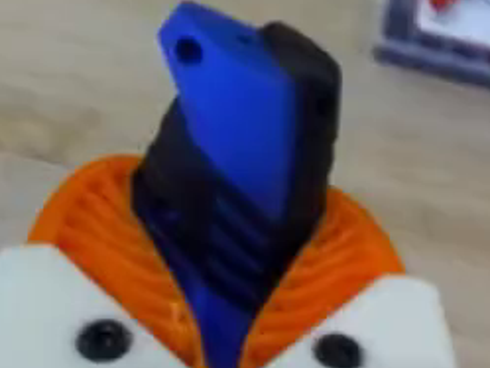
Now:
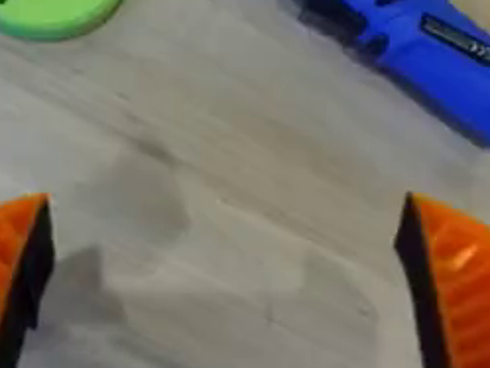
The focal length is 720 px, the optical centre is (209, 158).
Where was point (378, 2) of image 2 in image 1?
hidden
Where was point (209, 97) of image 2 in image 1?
hidden
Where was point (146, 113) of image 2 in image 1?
out of view
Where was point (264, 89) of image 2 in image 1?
hidden
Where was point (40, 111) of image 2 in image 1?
out of view
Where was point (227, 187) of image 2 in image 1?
out of view
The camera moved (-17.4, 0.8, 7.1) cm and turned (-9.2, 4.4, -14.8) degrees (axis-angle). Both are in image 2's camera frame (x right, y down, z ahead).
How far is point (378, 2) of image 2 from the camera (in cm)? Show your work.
Match in image 1: hidden, so can't triangulate
Depth by eye ≈ 36.6 cm
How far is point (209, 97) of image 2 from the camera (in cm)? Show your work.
Match in image 1: hidden, so can't triangulate
Depth by eye ≈ 38.0 cm
